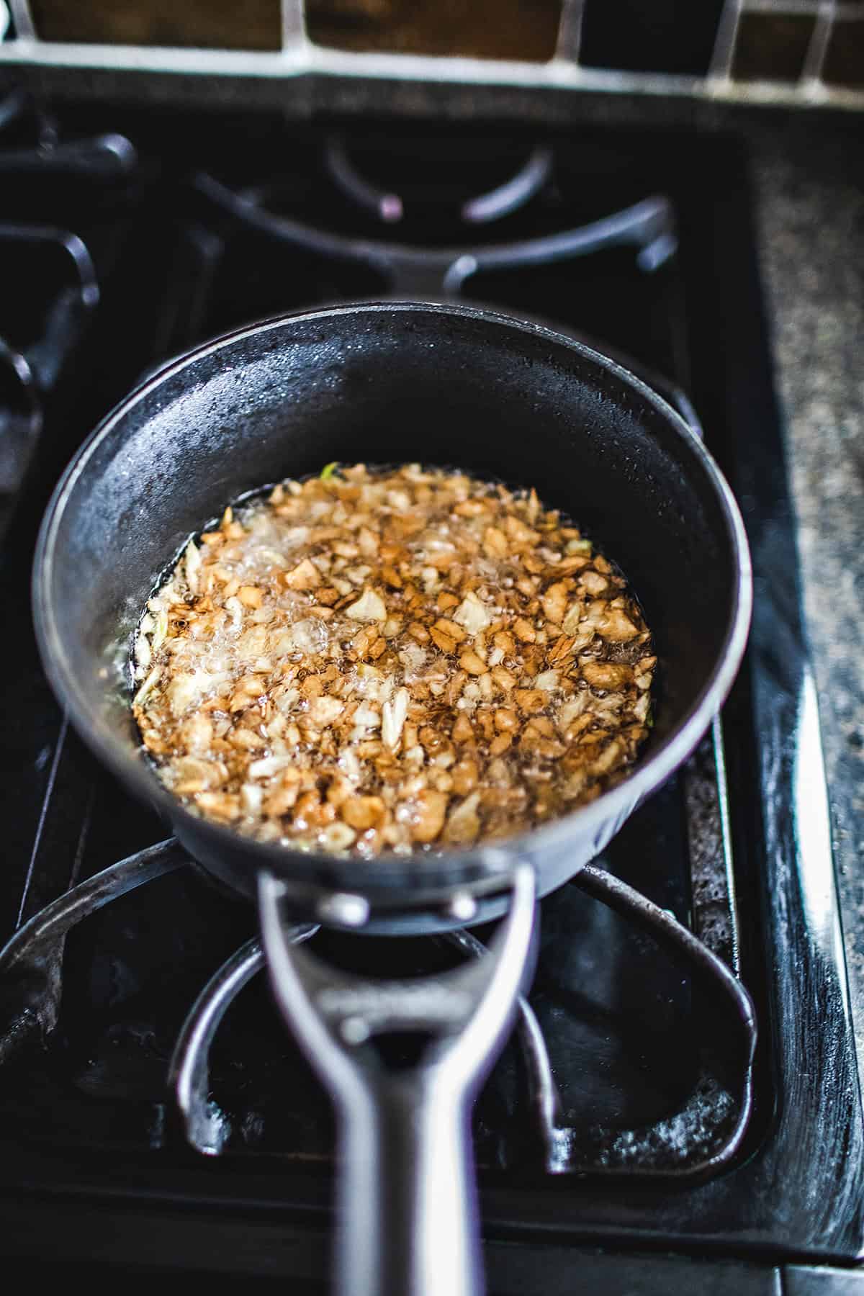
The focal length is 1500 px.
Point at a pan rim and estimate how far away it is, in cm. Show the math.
Location: (442, 861)
Opposite edges: (32, 607), (732, 680)
Size in the image = sqrt((732 - 32)**2 + (680 - 607)**2) = 704 px
True size ~ 16.0 cm
Depth = focal length * true size / size in the image = 1500 * 16.0 / 704 = 34.1 cm
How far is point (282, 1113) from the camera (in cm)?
38.6
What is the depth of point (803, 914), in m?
0.409
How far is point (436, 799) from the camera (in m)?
0.403
